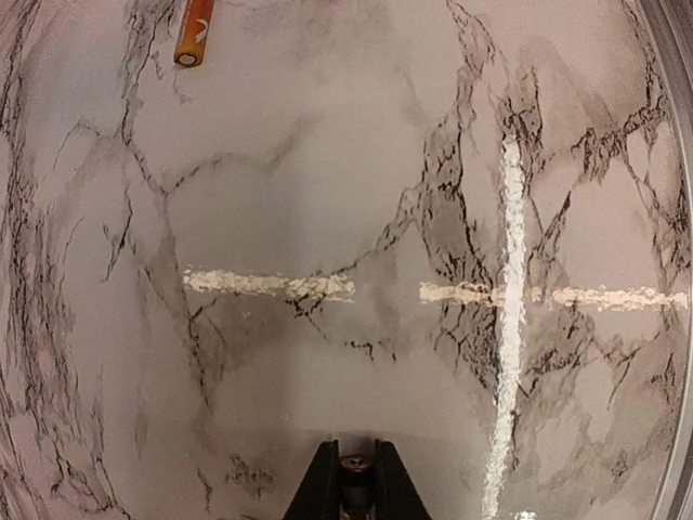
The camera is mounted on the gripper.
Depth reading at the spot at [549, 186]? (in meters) About 0.095 m.
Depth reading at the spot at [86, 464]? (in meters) About 0.105 m.
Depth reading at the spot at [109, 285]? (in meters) About 0.107 m.
